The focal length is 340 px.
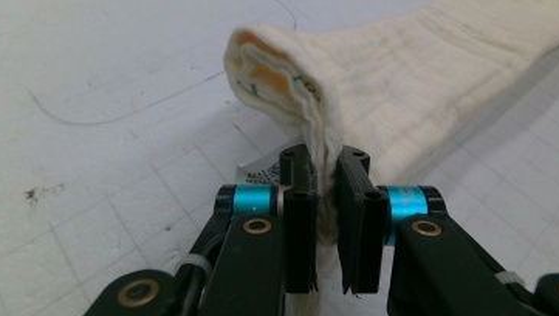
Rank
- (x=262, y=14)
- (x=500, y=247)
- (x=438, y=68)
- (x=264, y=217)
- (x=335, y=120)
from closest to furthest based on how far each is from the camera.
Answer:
(x=264, y=217)
(x=335, y=120)
(x=500, y=247)
(x=438, y=68)
(x=262, y=14)

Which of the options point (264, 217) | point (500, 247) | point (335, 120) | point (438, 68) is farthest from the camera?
point (438, 68)

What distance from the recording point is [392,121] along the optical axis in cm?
12.5

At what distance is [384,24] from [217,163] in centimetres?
11.4

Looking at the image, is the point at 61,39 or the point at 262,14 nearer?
the point at 61,39

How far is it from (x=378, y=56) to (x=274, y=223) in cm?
11.9

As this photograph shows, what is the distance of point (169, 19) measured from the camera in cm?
19.5

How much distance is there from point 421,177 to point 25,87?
0.184 m

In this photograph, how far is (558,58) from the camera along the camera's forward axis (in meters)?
0.208

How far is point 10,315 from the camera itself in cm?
10.4

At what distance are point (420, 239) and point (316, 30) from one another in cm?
16.4

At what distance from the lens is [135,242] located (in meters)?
0.120

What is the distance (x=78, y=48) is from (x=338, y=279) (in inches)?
6.70

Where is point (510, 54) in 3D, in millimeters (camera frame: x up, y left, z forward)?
(52, -117, 166)

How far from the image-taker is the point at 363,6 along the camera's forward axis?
22.1 cm

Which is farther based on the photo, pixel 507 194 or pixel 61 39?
pixel 61 39

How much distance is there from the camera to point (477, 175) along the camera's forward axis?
5.87 inches

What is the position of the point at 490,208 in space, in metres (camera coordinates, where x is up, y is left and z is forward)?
(-0.021, -0.090, 0.140)

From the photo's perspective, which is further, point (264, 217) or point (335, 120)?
point (335, 120)

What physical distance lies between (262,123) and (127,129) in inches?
2.33

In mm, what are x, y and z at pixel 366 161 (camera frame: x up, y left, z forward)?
(-1, -24, 93)

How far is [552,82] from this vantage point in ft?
0.634

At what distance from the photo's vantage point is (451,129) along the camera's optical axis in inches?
5.34
